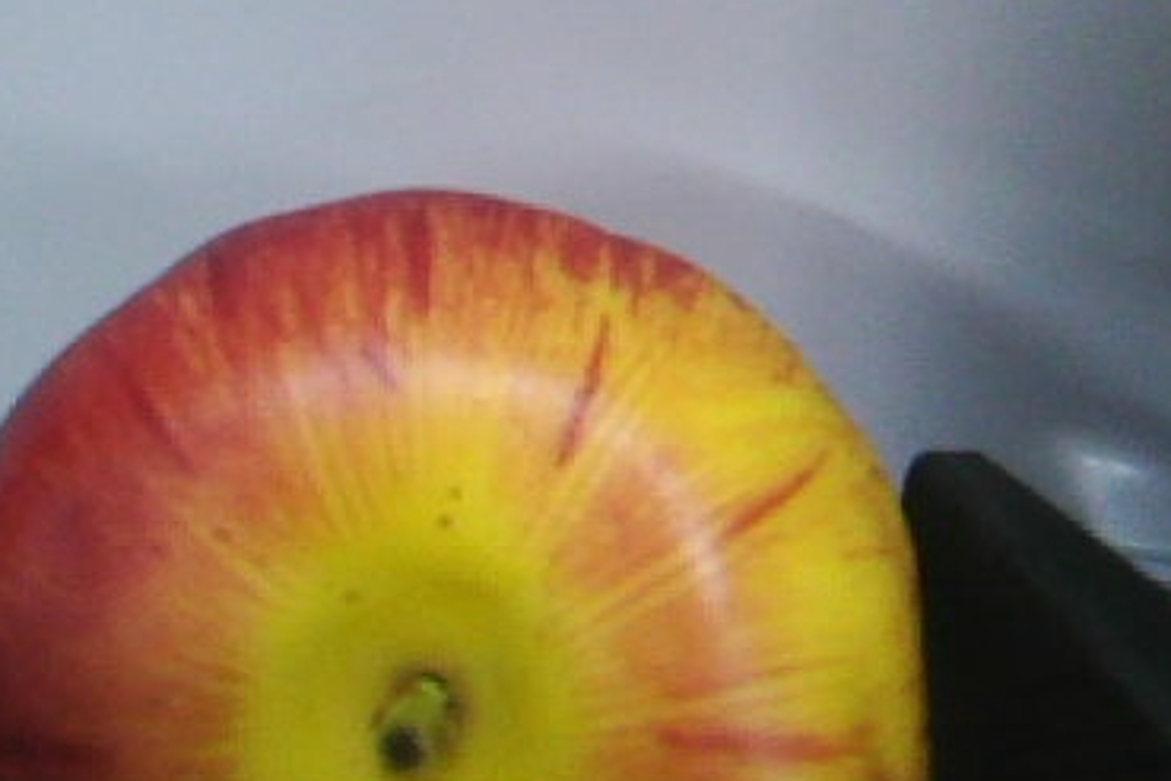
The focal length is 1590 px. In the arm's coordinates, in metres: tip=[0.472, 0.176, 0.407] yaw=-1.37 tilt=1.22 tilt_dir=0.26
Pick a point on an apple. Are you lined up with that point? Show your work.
Apple: at (417, 722)
Spot straight below the gripper: (450, 558)
Gap right in the picture ~ 0.000 m
Gap up in the picture ~ -0.021 m
Picture right, in the arm's axes = (cos(yaw), sin(yaw)) = (cos(-1.37), sin(-1.37)) = (0.199, -0.980)
Picture up, in the arm's axes = (-sin(yaw), cos(yaw)) = (0.980, 0.199)
Move = gap right * picture right + gap up * picture up = 0.000 * (0.199, -0.980) + (-0.021) * (0.980, 0.199) = (-0.021, -0.004) m
Goal = tip + move = (0.472, 0.176) + (-0.021, -0.004) = (0.451, 0.172) m
Distance to move = sqrt((-0.021)**2 + (-0.004)**2) = 0.021 m
Lined up (within 0.02 m)? 0.021 >= 0.02, so no
